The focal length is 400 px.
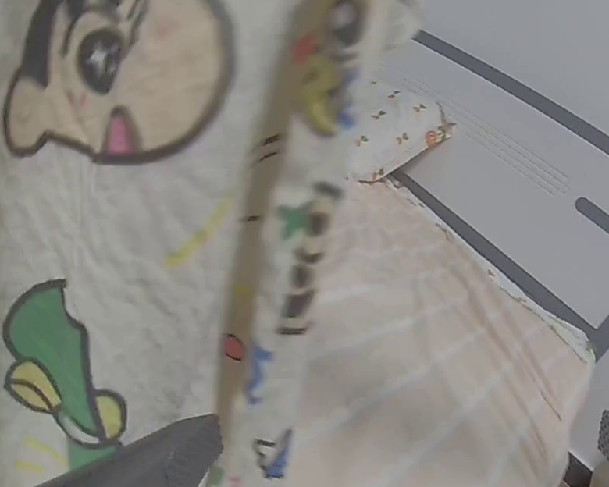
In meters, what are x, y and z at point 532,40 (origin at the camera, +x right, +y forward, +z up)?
(0.626, 0.942, 0.586)

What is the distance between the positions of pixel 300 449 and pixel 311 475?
1.01 inches

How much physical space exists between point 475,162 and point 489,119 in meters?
0.13

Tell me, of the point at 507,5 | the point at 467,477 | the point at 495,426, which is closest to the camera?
the point at 467,477

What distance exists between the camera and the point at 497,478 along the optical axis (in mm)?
385

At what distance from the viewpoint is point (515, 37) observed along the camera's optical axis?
0.98m

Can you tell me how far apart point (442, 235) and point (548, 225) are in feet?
0.95

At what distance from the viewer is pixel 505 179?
1005mm

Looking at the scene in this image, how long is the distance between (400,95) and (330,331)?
899 millimetres

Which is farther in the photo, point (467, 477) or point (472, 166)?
point (472, 166)

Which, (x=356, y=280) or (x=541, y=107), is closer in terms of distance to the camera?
(x=356, y=280)

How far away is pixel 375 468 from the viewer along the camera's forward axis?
34.5 cm

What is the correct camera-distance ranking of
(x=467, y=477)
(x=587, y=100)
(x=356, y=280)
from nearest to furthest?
(x=467, y=477)
(x=356, y=280)
(x=587, y=100)

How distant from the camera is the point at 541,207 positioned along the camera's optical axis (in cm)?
93.6

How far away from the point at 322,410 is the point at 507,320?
495 millimetres

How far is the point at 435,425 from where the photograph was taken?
42.1 cm

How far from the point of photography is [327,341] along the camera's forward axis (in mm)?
474

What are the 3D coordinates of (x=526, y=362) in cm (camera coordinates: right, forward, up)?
(36.5, 60.2, -20.9)

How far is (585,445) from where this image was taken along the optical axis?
0.90 metres

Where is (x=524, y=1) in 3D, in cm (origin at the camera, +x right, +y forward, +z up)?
(61.5, 94.9, 72.2)

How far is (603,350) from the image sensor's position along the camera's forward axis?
827 mm

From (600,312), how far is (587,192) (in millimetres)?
316
